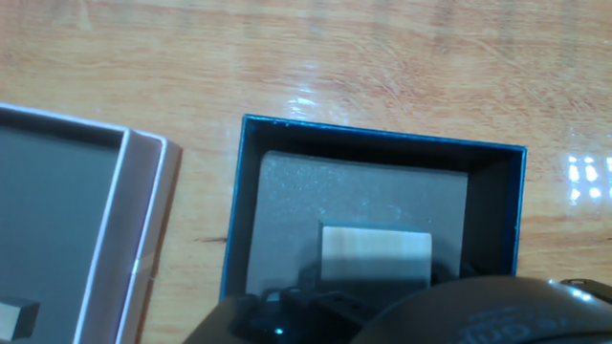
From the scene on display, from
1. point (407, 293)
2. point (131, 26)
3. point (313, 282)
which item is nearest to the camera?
point (407, 293)

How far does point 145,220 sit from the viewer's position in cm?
26.2

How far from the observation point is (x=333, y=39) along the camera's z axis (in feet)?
1.003

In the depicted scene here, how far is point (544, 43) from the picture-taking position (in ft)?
1.012

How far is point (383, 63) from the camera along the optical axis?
30.5cm

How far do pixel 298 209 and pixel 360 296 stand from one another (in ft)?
0.275

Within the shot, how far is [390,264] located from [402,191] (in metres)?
0.077

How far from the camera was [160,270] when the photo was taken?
290mm

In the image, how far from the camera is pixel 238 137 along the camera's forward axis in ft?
0.979

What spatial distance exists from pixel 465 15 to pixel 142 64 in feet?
0.755

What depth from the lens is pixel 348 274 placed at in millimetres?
222

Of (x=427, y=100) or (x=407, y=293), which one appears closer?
(x=407, y=293)

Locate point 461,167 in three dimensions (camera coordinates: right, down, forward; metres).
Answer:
(0.098, -0.004, 0.284)

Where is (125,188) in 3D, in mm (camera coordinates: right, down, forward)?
(-99, 8, 231)

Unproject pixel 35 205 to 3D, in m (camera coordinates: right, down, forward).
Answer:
(-0.181, 0.021, 0.285)

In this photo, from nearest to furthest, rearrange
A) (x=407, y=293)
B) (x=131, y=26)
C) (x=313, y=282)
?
(x=407, y=293) < (x=313, y=282) < (x=131, y=26)

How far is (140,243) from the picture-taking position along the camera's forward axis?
0.259 metres

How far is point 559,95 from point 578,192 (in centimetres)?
6.9

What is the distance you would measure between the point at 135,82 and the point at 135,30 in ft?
0.123

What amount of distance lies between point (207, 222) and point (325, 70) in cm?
13.3

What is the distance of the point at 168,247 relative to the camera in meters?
0.291

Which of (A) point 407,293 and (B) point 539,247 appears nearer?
(A) point 407,293

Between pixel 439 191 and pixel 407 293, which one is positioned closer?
pixel 407 293
